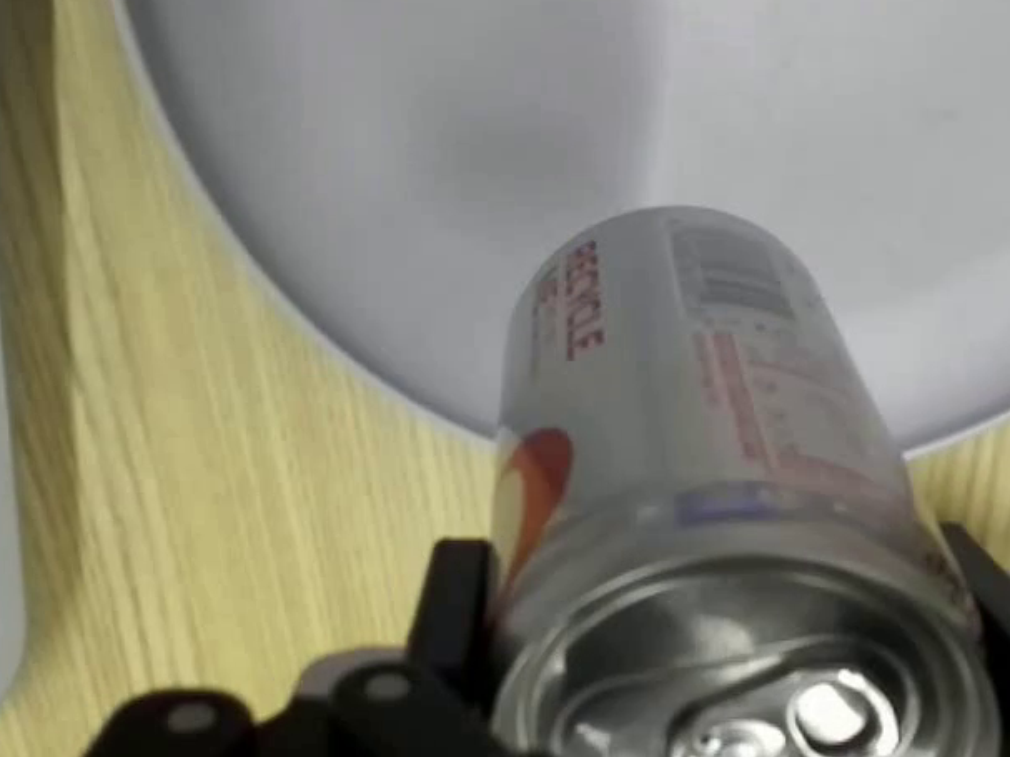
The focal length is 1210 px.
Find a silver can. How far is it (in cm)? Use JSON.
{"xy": [737, 619], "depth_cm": 13.0}
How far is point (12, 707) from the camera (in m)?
0.33
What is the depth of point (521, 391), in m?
0.18
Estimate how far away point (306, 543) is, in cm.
31.2
